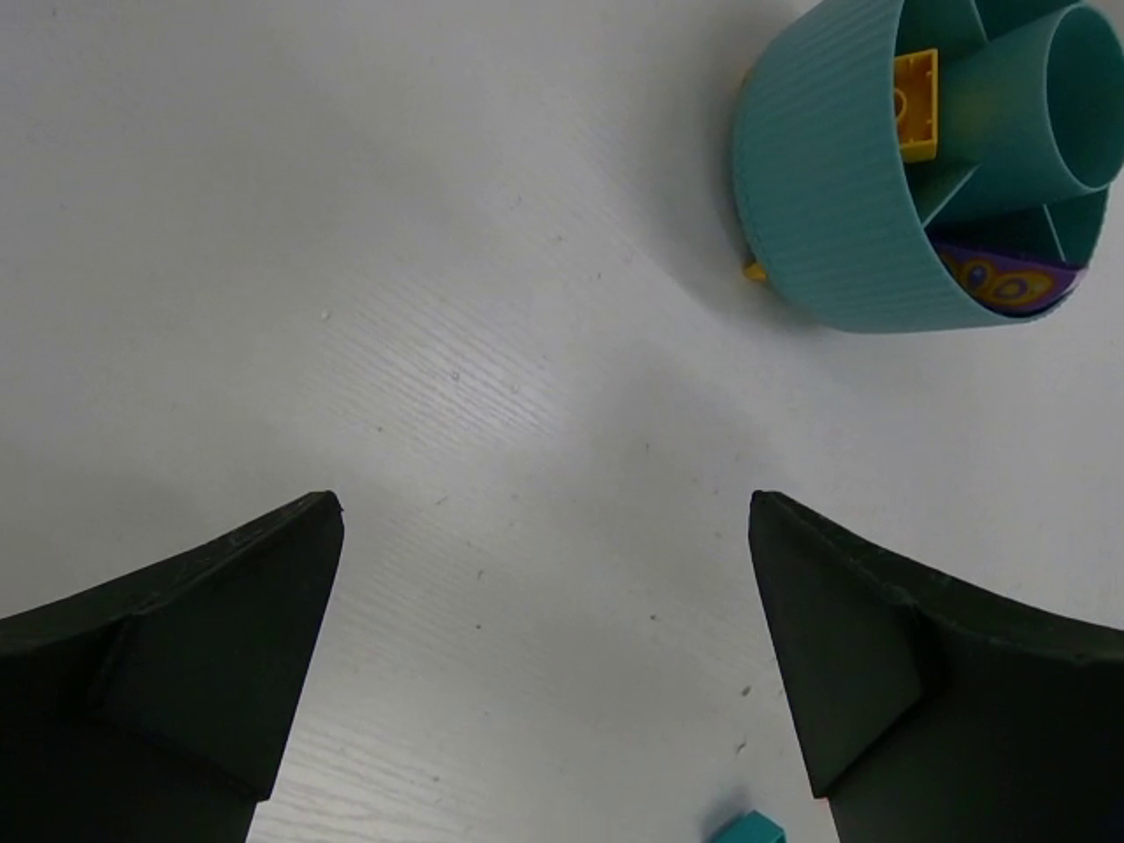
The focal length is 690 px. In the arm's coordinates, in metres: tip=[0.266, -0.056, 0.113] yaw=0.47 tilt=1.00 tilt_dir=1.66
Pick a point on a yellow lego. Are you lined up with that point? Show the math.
Yellow lego: at (915, 69)
Going straight down, the gripper lands at: (398, 481)
Error right in the picture ≈ 0.153 m
Error up in the picture ≈ 0.142 m
Picture right, in the arm's axes = (cos(yaw), sin(yaw)) = (cos(0.47), sin(0.47)) = (0.892, 0.453)
Picture up, in the arm's axes = (-sin(yaw), cos(yaw)) = (-0.453, 0.892)
Move = error right * picture right + error up * picture up = 0.153 * (0.892, 0.453) + 0.142 * (-0.453, 0.892) = (0.072, 0.196) m
Goal = tip + move = (0.266, -0.056) + (0.072, 0.196) = (0.338, 0.140) m
Length of the move = sqrt(0.072^2 + 0.196^2) = 0.209 m
Lined up (within 0.02 m)? 0.209 >= 0.02, so no
